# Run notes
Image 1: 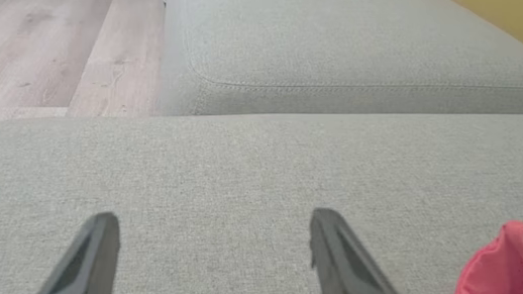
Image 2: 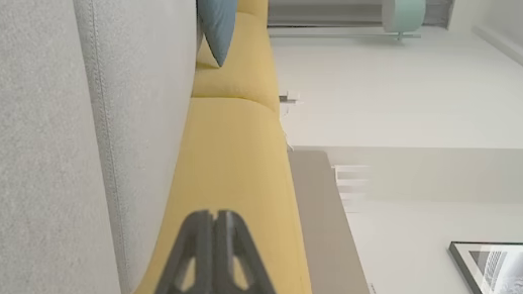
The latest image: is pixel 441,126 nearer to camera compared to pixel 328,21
Yes
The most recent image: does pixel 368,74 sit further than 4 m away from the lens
No
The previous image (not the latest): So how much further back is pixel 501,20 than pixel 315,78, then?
by 0.298 m
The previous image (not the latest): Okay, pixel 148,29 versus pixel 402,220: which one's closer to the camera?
It's pixel 402,220.
